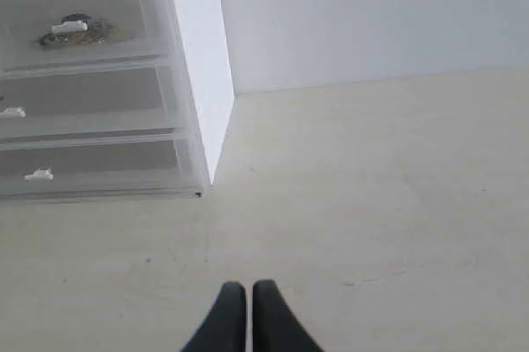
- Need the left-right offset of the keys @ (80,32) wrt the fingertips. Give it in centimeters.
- 15.0 cm to the left
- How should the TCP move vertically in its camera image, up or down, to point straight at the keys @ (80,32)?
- up
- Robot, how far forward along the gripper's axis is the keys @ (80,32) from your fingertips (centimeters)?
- 32.3 cm
